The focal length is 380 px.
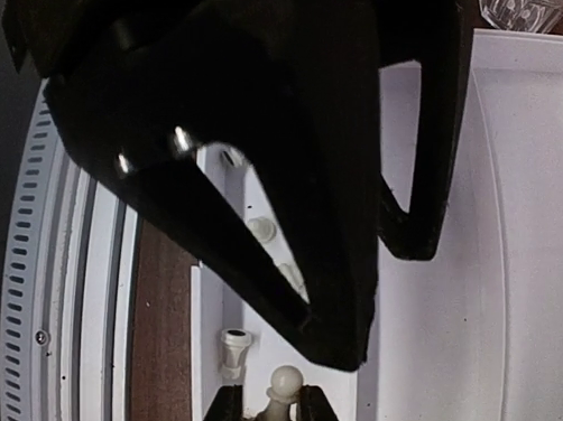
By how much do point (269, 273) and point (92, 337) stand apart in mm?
212

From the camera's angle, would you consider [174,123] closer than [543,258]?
Yes

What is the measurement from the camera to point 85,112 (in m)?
0.059

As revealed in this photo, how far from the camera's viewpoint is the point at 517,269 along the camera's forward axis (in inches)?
7.97

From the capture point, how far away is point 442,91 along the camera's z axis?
86mm

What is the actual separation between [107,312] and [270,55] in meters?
0.247

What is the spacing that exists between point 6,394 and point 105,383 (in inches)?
4.30

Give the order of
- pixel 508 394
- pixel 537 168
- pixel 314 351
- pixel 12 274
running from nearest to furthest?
pixel 314 351 → pixel 508 394 → pixel 537 168 → pixel 12 274

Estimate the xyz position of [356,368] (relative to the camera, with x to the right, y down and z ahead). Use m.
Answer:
(0.017, 0.035, 0.078)

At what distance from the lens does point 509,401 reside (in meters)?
0.186

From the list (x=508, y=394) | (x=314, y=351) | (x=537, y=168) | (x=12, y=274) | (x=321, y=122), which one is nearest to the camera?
(x=321, y=122)

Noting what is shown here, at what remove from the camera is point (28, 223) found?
0.838 feet

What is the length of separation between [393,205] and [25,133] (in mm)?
310

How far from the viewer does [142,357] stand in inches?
8.89

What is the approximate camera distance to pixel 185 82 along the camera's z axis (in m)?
0.042

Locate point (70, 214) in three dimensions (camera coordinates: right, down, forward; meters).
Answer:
(-0.156, 0.004, 0.251)

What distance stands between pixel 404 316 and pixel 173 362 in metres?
0.145

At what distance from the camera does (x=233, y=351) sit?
206 millimetres

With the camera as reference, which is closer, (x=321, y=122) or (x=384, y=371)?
(x=321, y=122)

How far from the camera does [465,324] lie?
0.201 meters

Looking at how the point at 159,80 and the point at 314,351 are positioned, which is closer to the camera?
the point at 159,80

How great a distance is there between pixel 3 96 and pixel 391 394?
0.410 meters

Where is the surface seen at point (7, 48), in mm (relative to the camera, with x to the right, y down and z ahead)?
(-293, -173, 308)
